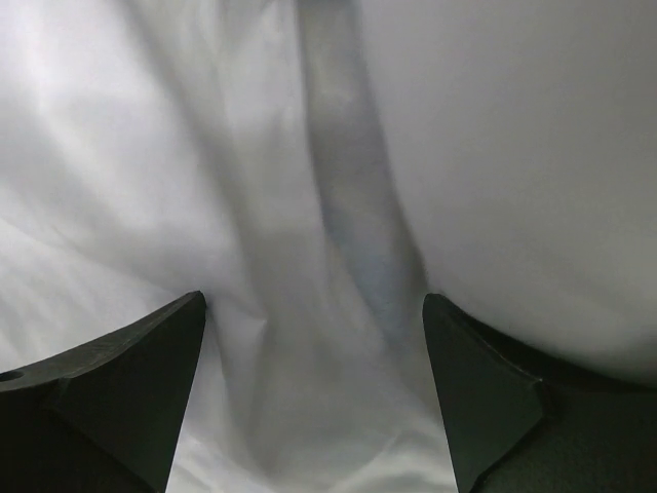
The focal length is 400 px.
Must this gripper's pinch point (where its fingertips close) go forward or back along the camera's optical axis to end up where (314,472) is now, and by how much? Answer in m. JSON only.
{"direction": "forward", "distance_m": 0.027}

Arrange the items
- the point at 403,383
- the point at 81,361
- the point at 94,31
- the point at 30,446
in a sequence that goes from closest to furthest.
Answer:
the point at 30,446 → the point at 81,361 → the point at 94,31 → the point at 403,383

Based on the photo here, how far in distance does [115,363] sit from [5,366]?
0.097 m

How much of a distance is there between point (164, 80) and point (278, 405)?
12.8 centimetres

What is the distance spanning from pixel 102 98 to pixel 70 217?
4.3 centimetres

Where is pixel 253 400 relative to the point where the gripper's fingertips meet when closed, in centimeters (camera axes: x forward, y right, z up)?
(1.3, -2.5, -4.1)

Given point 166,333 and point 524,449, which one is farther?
point 166,333

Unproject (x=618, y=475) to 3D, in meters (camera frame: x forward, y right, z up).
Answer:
(0.054, 0.039, -0.030)

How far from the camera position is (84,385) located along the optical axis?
7.6 cm

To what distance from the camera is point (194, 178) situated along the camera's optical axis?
0.138 metres

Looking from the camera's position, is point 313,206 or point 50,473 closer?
point 50,473

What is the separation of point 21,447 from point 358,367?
11.8cm

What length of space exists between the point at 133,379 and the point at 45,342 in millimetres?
80

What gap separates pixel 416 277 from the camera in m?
0.148

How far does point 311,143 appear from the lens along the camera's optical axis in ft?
0.442

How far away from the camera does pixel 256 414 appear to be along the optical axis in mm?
164

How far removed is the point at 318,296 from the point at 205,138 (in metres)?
0.068

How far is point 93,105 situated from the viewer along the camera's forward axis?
13.4 cm

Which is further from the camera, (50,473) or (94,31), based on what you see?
(94,31)

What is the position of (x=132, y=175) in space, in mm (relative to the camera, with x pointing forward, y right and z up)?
(139, -69, 27)

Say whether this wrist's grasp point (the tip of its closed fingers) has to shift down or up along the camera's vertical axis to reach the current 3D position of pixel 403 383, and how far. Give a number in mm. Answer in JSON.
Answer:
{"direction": "down", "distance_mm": 36}

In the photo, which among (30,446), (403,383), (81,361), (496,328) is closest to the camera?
(30,446)

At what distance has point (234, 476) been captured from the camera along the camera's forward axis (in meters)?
0.176

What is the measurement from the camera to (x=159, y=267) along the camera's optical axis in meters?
0.149

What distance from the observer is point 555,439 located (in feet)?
0.204

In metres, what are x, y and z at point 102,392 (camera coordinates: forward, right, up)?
(0.082, -0.047, -0.029)

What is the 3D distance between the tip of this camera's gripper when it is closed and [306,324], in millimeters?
11
